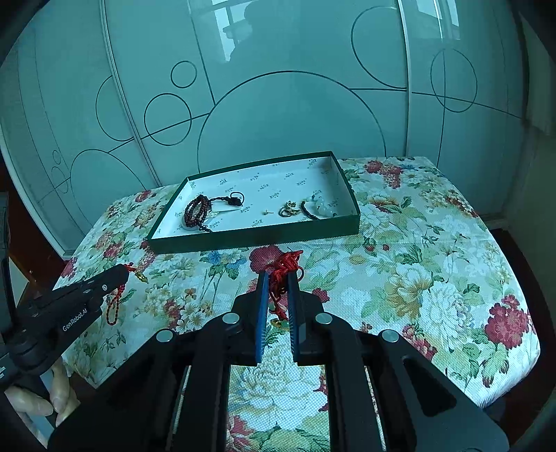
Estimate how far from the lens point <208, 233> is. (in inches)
11.3 inches

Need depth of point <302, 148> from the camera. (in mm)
499 millimetres

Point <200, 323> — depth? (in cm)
22.1 centimetres

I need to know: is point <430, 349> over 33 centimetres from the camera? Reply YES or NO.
NO

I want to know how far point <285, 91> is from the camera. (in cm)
41.1 centimetres

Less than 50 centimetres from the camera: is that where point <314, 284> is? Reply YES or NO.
YES

